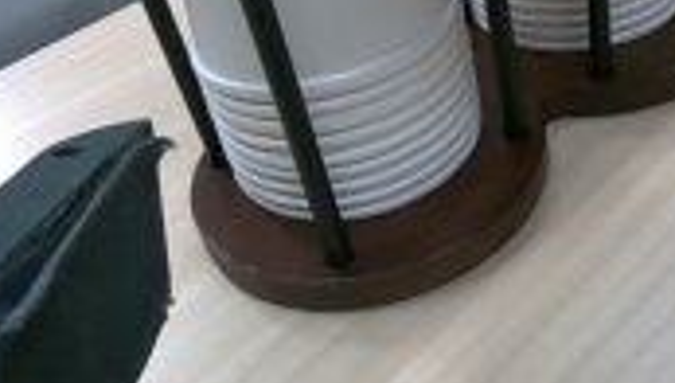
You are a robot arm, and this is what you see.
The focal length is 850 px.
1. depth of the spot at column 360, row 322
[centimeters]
~21.7 centimeters
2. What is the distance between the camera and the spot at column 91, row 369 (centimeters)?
~8.5 centimeters
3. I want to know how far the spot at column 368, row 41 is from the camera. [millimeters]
~198 millimeters
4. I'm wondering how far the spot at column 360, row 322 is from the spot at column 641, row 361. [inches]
~2.7 inches
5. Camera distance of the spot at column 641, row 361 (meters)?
~0.187 meters
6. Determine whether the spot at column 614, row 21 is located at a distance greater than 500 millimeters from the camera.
no
